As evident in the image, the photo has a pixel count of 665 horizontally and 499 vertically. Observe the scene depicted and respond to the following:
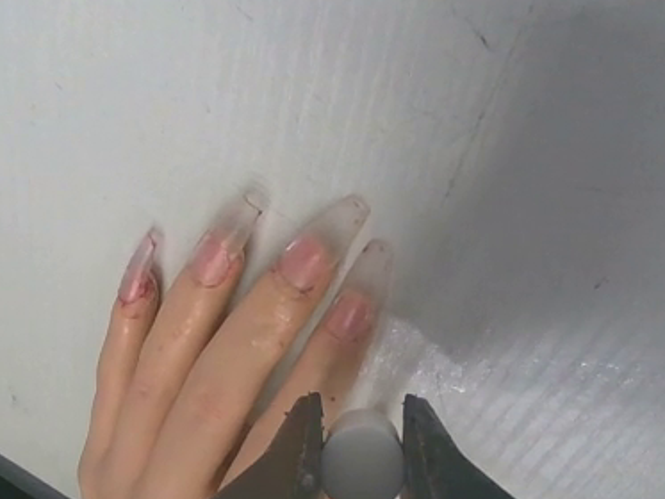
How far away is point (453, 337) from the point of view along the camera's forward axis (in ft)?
0.490

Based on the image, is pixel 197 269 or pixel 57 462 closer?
pixel 197 269

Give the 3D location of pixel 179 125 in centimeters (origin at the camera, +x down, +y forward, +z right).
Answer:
(-2.7, 15.8, -3.3)

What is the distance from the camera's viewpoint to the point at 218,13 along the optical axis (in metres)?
0.141

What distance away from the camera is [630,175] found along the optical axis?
0.117 m

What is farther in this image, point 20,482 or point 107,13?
point 20,482

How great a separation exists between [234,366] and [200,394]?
0.043 feet

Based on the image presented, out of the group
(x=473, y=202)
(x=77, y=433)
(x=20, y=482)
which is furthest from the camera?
(x=20, y=482)

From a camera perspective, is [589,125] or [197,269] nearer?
[589,125]

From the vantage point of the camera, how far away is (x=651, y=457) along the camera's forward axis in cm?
13.9

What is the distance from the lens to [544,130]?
0.397 feet

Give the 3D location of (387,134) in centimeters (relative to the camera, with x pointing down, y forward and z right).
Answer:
(-2.2, 13.5, 1.1)

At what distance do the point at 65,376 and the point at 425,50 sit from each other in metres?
0.164

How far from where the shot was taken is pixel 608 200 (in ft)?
0.396

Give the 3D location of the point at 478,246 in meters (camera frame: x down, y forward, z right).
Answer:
(0.000, 0.137, 0.029)

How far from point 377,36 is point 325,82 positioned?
14 mm

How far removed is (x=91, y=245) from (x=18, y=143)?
0.100ft

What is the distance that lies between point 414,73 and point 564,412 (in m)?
0.077

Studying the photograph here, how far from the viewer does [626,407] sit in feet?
0.450

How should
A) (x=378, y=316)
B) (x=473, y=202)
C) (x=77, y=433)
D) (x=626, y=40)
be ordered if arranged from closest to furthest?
1. (x=626, y=40)
2. (x=473, y=202)
3. (x=378, y=316)
4. (x=77, y=433)

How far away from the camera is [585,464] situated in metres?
0.148

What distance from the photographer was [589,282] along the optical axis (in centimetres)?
12.9

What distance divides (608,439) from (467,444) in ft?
0.110
